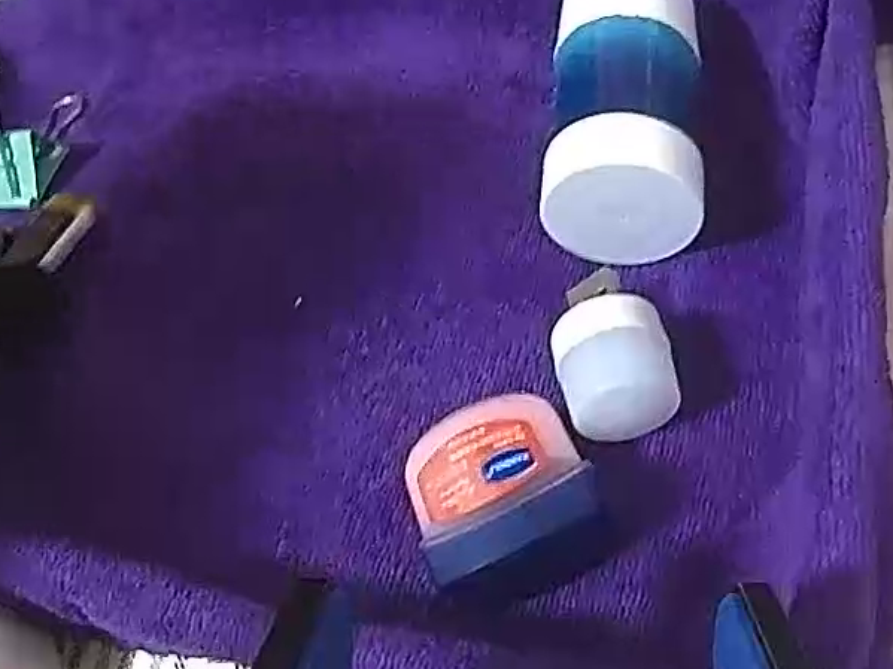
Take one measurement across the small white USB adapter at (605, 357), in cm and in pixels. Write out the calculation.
Real span ≈ 2.3 cm
Edge pixels: (556, 370), (670, 340)
Apparent span = √((670 - 556)² + (370 - 340)²) = 118 px
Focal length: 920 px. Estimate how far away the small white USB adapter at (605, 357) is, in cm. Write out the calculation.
Depth = focal length · real span / apparent span = 920 · 2.3 / 118 = 17.9 cm
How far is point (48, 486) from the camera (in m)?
0.22
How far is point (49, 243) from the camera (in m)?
0.24
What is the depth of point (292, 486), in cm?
20.2
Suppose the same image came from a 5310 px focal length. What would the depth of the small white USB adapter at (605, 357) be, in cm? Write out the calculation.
Depth = focal length · real span / apparent span = 5310 · 2.3 / 118 = 103.5 cm
